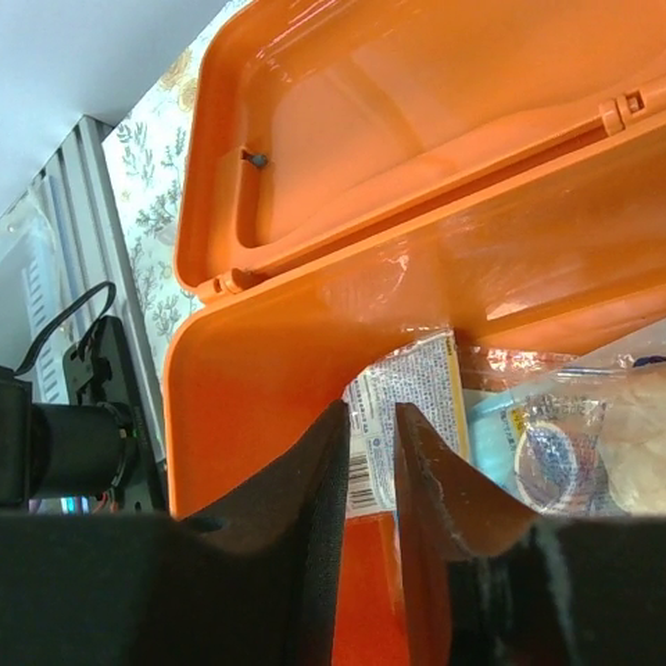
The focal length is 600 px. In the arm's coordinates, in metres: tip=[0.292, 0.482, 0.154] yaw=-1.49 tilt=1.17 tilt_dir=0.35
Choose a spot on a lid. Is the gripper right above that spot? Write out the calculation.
Lid: pixel (379, 104)
Going straight down, the gripper lands at: (525, 434)
Offset right in the picture ≈ -0.035 m
Offset up in the picture ≈ 0.133 m
Picture right, in the arm's axes = (cos(yaw), sin(yaw)) = (cos(-1.49), sin(-1.49)) = (0.081, -0.997)
Picture up, in the arm's axes = (-sin(yaw), cos(yaw)) = (0.997, 0.081)
Move = offset right × picture right + offset up × picture up = -0.035 × (0.081, -0.997) + 0.133 × (0.997, 0.081) = (0.130, 0.046) m
Goal = tip + move = (0.292, 0.482) + (0.130, 0.046) = (0.422, 0.528) m
Distance to move = √(0.130² + 0.046²) = 0.138 m
Lined up (within 0.02 m)? 0.138 ≥ 0.02, so no
